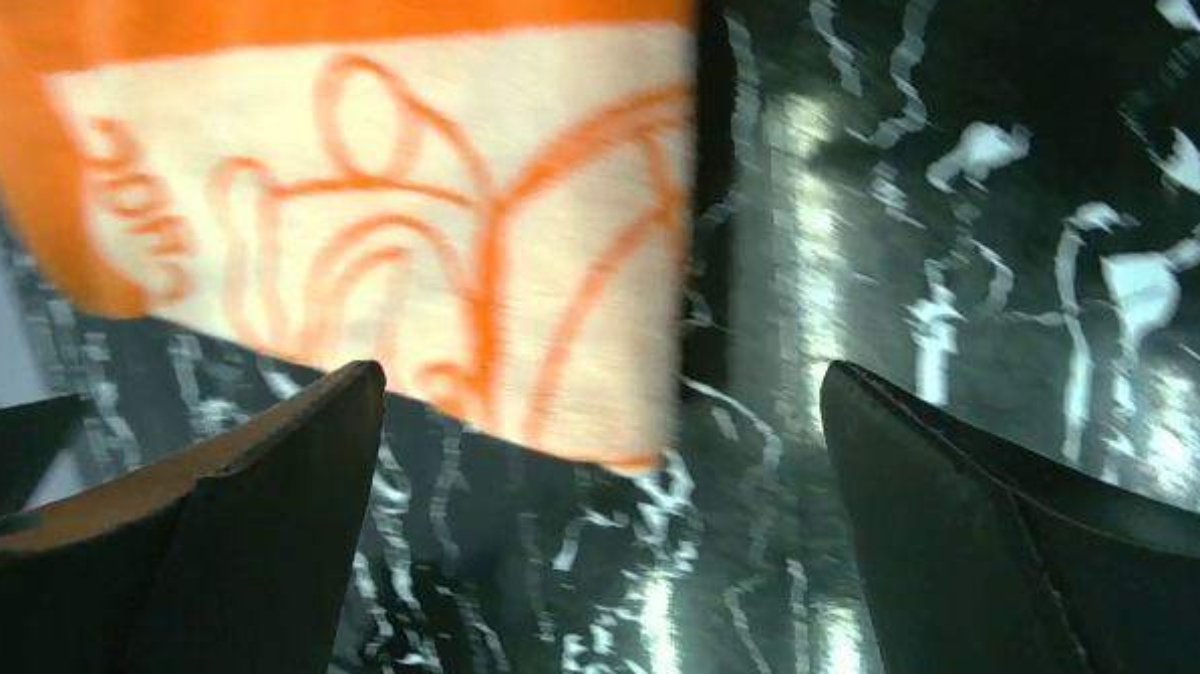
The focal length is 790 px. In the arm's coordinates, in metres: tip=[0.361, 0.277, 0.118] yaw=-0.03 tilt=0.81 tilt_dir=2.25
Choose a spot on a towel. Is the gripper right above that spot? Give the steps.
Towel: pixel (363, 111)
Going straight down, the gripper lands at: (802, 264)
Offset right in the picture ≈ -0.150 m
Offset up in the picture ≈ 0.041 m
Picture right, in the arm's axes = (cos(yaw), sin(yaw)) = (cos(-0.03), sin(-0.03)) = (1.000, -0.030)
Picture up, in the arm's axes = (-sin(yaw), cos(yaw)) = (0.030, 1.000)
Move = offset right × picture right + offset up × picture up = -0.150 × (1.000, -0.030) + 0.041 × (0.030, 1.000) = (-0.149, 0.045) m
Target = tip + move = (0.361, 0.277) + (-0.149, 0.045) = (0.212, 0.322) m
Distance to move = √((-0.149)² + 0.045²) = 0.156 m
Lined up (within 0.02 m)? 0.156 ≥ 0.02, so no
